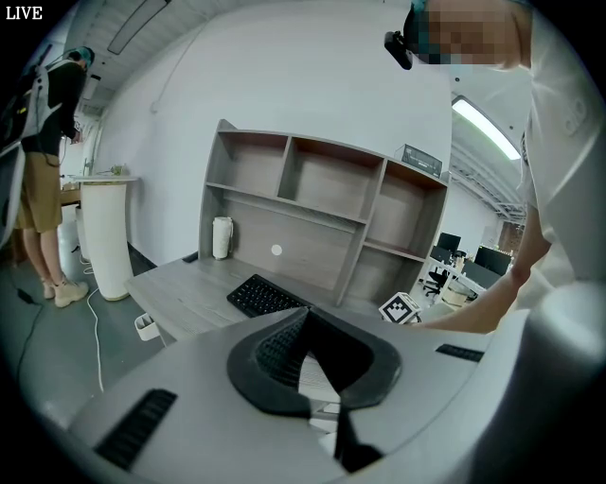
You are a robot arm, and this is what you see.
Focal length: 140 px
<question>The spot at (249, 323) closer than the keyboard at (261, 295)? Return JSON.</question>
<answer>{"answer": true}</answer>
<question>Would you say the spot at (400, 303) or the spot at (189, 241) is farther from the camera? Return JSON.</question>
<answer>{"answer": "spot at (189, 241)"}</answer>
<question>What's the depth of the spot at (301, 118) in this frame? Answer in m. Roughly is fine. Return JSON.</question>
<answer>{"answer_m": 0.49}</answer>
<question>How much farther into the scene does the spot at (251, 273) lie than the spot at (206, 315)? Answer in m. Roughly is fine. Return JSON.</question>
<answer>{"answer_m": 0.27}</answer>
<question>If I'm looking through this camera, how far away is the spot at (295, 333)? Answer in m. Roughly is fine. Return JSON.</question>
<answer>{"answer_m": 0.09}</answer>
